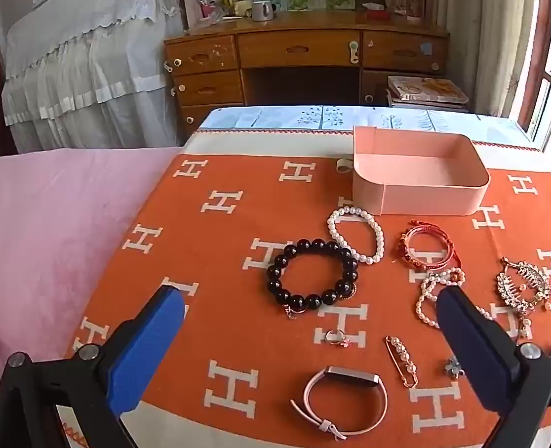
### depth of the spot at pixel (x=382, y=208)
(in cm) Digits only.
34.1

### What distance separates the spot at pixel (x=382, y=208) from the spot at pixel (x=230, y=378), in cm? Digits only.
24.9

### Estimate the distance from the camera to the spot at pixel (x=194, y=384). (in cm) Digits only.
24.1

### From the spot at pixel (x=190, y=252), how far is the spot at pixel (x=194, y=384), in cm? Digits only.
15.6

